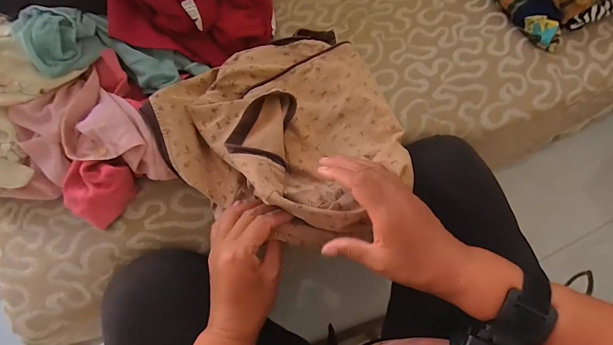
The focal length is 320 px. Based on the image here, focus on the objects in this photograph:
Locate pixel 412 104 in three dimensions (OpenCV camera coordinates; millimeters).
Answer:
(155, -100, 471)

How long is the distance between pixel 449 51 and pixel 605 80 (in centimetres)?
26.3

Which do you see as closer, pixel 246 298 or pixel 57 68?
pixel 246 298

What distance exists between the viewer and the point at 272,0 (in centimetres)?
52.7

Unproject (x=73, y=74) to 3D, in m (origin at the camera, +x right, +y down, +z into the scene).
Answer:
(-0.289, -0.122, 0.400)

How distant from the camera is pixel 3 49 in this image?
371mm

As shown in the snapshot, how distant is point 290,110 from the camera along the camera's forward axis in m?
0.403

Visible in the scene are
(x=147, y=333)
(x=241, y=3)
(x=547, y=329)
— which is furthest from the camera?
(x=241, y=3)

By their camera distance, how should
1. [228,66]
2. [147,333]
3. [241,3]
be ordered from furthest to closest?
[241,3] → [228,66] → [147,333]

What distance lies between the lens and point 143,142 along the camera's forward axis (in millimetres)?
381

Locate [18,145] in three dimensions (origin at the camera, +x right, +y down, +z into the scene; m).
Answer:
(-0.350, -0.032, 0.392)

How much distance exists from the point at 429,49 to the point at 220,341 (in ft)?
1.596

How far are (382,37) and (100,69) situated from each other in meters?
0.408

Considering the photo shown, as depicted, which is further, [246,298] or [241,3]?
[241,3]

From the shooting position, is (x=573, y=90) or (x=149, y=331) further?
(x=573, y=90)

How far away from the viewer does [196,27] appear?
44.4cm

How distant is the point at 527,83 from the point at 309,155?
364mm

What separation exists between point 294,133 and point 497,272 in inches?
10.79

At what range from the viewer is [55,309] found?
16.80 inches

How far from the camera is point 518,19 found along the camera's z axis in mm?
518

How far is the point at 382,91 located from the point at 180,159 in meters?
0.296

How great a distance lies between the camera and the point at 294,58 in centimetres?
45.9

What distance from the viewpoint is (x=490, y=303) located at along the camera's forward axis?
268 mm
